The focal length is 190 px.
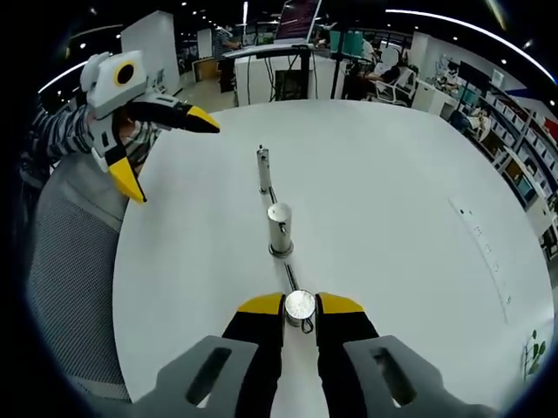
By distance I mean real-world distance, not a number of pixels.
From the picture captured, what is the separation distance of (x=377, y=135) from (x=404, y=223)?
24.5 centimetres

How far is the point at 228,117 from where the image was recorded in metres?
0.397

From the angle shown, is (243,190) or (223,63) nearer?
(243,190)

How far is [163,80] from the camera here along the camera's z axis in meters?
2.234

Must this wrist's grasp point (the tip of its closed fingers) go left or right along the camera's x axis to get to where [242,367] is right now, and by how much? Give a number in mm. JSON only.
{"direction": "left", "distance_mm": 19}

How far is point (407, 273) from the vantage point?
0.178 metres

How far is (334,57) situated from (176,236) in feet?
6.759

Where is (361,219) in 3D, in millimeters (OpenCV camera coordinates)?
(91, 7, 223)

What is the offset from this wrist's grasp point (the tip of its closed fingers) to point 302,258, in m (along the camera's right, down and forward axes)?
(0.010, -0.014, 0.066)

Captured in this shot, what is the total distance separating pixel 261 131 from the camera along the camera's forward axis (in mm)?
347

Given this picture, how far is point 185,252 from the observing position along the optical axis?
0.190 m

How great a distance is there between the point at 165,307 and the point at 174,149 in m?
0.315

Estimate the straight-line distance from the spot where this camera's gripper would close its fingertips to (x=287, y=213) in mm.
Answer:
65

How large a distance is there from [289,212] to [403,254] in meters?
0.155

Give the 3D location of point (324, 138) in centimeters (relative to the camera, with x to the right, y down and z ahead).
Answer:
(6.8, -14.8, 33.7)

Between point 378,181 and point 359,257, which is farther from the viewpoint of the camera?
point 378,181

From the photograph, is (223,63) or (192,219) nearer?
(192,219)

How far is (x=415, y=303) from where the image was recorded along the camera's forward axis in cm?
15.4

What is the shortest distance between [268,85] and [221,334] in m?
2.013

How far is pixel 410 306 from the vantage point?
0.502 feet

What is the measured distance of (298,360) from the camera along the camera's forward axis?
0.128m

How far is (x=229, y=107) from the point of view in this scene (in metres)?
2.229

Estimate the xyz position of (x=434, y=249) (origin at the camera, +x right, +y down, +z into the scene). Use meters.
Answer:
(0.199, 0.050, 0.194)

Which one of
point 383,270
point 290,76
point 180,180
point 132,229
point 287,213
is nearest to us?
point 287,213

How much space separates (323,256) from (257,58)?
0.687m

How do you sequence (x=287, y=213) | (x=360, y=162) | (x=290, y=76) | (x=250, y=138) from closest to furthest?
(x=287, y=213) < (x=360, y=162) < (x=250, y=138) < (x=290, y=76)

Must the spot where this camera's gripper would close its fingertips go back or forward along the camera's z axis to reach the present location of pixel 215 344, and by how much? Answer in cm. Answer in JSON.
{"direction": "back", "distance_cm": 7.3}
